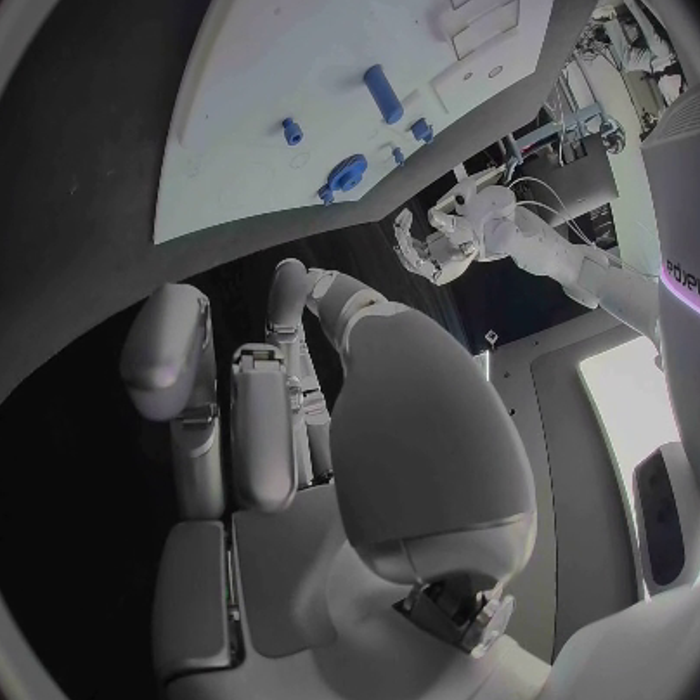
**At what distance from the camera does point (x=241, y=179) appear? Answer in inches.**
~7.0 inches.

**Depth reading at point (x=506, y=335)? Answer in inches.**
~134.2 inches.

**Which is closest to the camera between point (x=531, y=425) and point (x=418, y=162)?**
Point (x=418, y=162).

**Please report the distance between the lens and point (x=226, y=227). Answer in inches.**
~9.8 inches.

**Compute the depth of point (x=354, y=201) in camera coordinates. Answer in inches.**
~18.2 inches.

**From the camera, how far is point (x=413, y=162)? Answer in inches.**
~16.2 inches.

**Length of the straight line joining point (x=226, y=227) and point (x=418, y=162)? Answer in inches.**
~15.8 inches.

